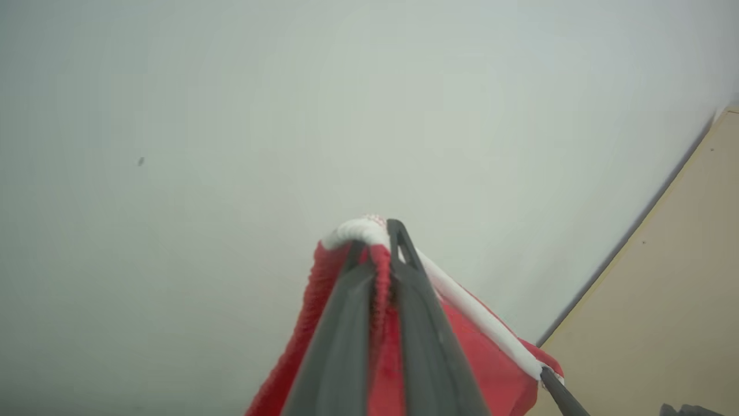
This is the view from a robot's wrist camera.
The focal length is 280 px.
Guess how far the spot at (x=66, y=318) is from the lens.
~29.3 centimeters
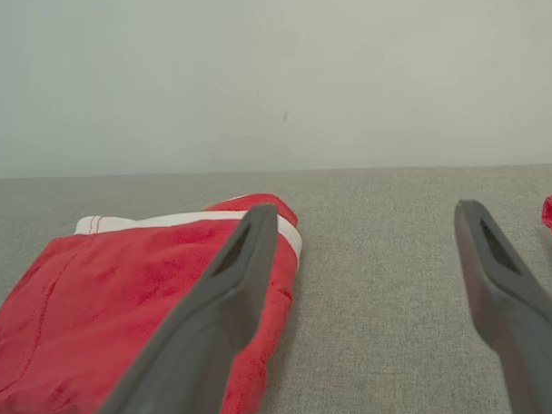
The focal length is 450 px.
Guess how far the spot at (x=300, y=354) is from the lens.
~26.0 centimeters
